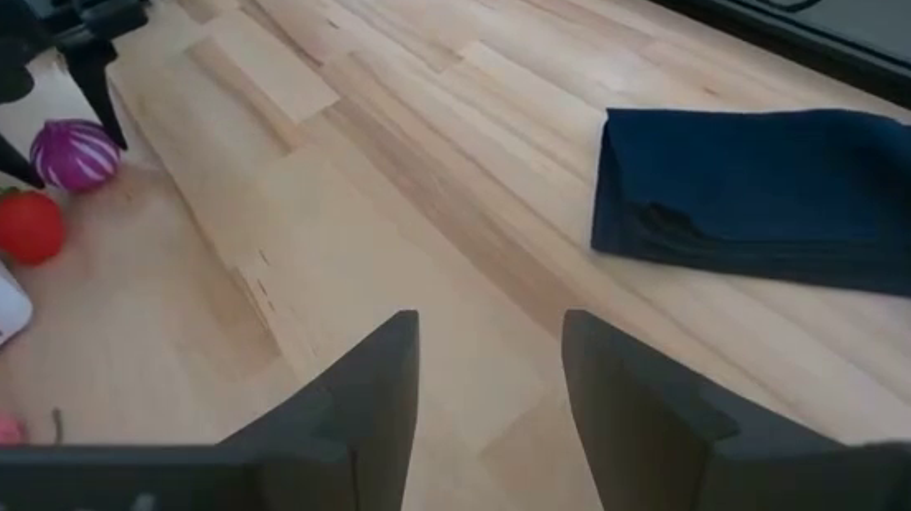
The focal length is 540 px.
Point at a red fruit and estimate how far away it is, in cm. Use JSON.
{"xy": [25, 221], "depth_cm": 33.6}
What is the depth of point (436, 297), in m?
0.291
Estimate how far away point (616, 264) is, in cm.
29.0
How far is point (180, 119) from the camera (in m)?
0.421
